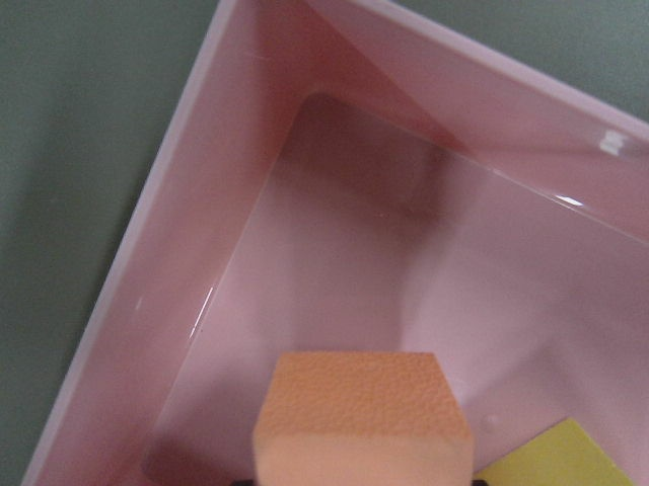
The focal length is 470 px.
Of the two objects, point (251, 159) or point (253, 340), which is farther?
point (253, 340)

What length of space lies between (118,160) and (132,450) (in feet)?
0.489

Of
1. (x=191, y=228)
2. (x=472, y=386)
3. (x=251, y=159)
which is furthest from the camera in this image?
(x=472, y=386)

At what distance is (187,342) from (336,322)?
7.8 centimetres

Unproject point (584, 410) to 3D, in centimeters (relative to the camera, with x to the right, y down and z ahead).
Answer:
(12.8, 8.2, 23.1)

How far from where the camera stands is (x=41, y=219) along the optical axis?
0.246m

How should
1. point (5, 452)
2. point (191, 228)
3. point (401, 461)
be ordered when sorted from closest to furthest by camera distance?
point (401, 461)
point (191, 228)
point (5, 452)

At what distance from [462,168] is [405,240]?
44 millimetres

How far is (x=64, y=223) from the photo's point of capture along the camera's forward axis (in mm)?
245

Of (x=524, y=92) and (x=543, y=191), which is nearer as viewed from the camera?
(x=524, y=92)

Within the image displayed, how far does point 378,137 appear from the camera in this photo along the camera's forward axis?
0.743ft

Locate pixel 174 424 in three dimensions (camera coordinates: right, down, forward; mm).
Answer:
(-80, 96, 250)

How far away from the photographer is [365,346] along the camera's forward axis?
0.237 m

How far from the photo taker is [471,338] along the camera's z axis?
9.13 inches

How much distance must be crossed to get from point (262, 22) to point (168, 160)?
5.6 centimetres

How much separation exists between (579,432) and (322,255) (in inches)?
5.72

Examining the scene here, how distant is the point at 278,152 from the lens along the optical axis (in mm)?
231

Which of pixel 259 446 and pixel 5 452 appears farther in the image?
pixel 5 452

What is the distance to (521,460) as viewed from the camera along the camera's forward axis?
223mm

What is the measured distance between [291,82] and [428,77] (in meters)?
0.076

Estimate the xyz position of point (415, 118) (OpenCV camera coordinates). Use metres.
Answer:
(0.041, -0.057, 0.211)

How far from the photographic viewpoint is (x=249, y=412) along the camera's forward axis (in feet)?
0.806

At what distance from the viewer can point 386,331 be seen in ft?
0.771
